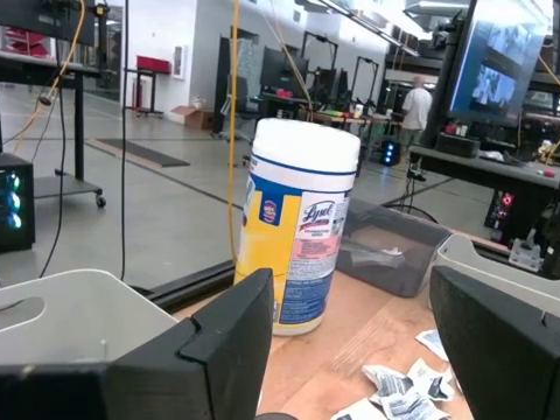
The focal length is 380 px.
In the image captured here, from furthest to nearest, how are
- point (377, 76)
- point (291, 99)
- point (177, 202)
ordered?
point (377, 76), point (291, 99), point (177, 202)

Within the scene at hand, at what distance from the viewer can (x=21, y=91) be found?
456.5cm

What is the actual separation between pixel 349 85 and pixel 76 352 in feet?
17.094

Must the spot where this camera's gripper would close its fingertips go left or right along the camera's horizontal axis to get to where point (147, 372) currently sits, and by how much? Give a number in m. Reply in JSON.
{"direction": "left", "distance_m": 0.036}

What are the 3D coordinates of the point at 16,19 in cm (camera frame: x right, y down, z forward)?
(-121.3, -88.5, 186.7)

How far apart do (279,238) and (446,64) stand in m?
0.945

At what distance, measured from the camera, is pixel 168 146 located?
196.92 inches

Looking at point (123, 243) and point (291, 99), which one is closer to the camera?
point (123, 243)

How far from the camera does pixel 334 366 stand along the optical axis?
0.359m

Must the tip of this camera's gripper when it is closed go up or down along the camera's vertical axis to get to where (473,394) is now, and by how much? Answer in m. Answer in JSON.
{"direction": "down", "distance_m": 0.021}

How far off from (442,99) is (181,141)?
471.3 centimetres

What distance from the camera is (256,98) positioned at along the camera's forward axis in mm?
4831

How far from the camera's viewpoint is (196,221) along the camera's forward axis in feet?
9.209

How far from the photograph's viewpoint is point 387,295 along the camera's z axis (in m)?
0.510

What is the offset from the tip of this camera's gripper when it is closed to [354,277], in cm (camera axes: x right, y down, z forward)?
(8.9, 7.8, 44.0)

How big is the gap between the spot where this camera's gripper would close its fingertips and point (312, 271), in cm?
26.9

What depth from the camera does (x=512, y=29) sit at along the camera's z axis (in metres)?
1.143

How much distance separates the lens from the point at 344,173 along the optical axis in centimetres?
35.2

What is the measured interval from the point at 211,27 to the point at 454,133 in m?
5.163

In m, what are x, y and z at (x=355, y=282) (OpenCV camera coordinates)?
(0.109, 0.105, 0.536)

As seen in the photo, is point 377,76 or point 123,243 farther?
point 377,76

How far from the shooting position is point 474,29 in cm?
99.2

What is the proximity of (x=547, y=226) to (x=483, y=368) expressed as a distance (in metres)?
0.694

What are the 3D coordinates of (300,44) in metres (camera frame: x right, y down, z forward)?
(0.296, -2.314, 5.302)

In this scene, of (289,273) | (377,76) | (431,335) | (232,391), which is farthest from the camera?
(377,76)

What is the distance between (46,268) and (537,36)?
2392mm
